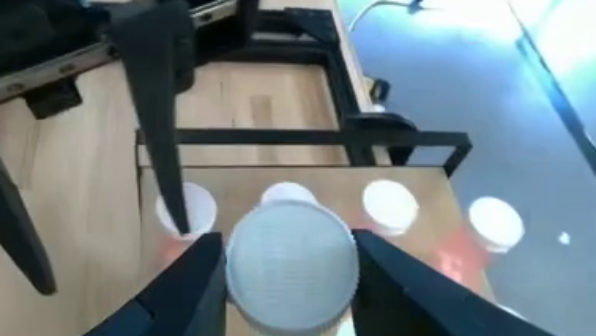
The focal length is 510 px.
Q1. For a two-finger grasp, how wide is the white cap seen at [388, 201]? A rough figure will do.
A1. About 0.03 m.

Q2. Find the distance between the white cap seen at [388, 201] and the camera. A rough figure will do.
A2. About 0.24 m.

